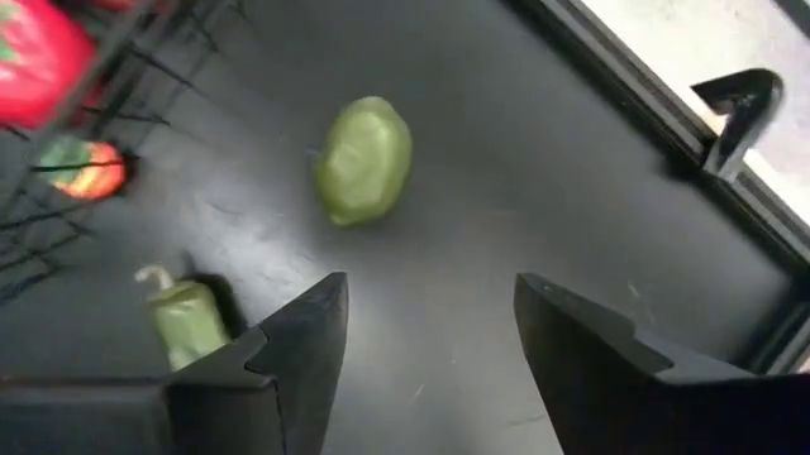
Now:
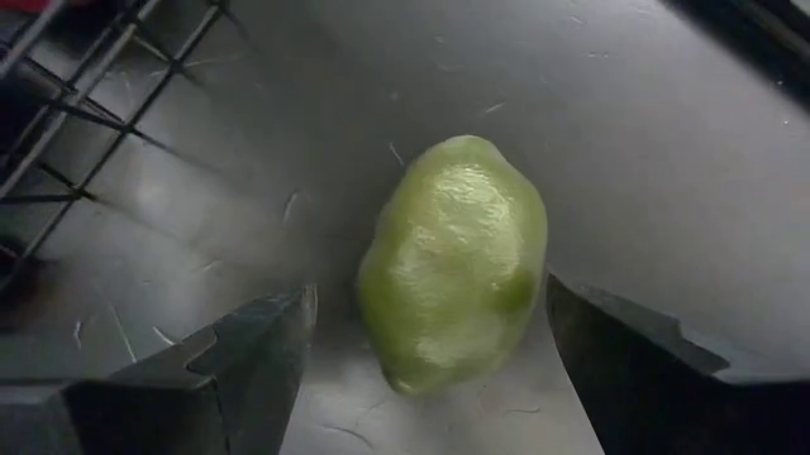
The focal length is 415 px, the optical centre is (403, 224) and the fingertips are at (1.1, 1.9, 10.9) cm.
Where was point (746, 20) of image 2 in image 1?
[580, 42]
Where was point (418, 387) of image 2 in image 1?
[342, 219]
